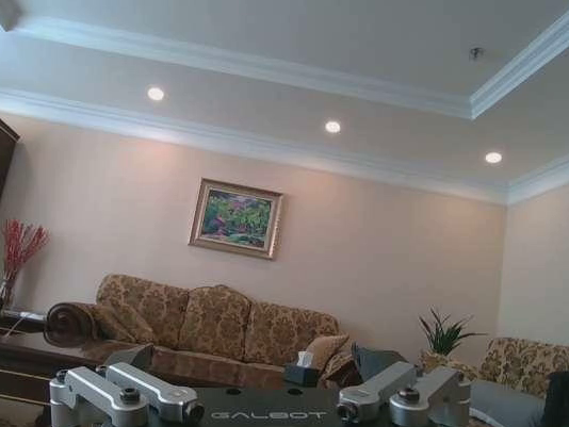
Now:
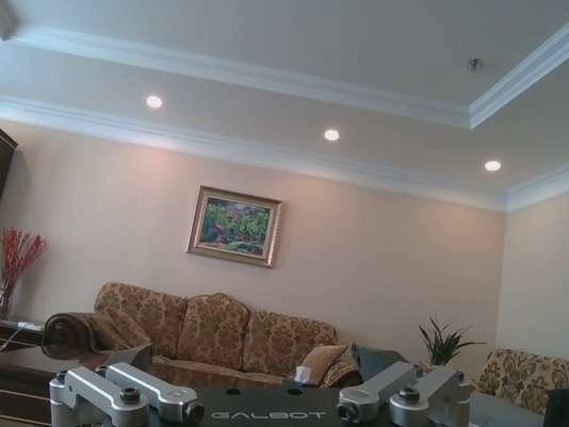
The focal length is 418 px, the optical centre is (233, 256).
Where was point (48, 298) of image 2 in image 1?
[50, 289]
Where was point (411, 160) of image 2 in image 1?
[412, 152]
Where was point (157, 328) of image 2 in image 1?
[158, 319]
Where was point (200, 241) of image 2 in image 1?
[202, 233]
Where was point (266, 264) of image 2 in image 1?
[268, 256]
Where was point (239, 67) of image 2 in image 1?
[240, 58]
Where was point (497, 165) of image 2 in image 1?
[497, 157]
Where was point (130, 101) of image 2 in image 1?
[132, 93]
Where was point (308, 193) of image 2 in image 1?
[309, 185]
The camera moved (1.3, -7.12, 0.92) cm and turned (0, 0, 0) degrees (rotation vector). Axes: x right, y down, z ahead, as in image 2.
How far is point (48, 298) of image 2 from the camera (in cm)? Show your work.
Match in image 1: (50, 289)
Lens distortion: small
Without the rotation = (50, 289) rotated by (0, 0, 0) degrees = (50, 289)
Shift in y = 289 − 298 = -9 px, too small to triangulate
Depth ≈ 367.8 cm
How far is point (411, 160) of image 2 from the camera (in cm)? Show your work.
Match in image 1: (412, 152)
Lens distortion: small
Without the rotation = (412, 152) rotated by (0, 0, 0) degrees = (412, 152)
Shift in y = 152 − 160 = -8 px, too small to triangulate
Depth ≈ 371.4 cm
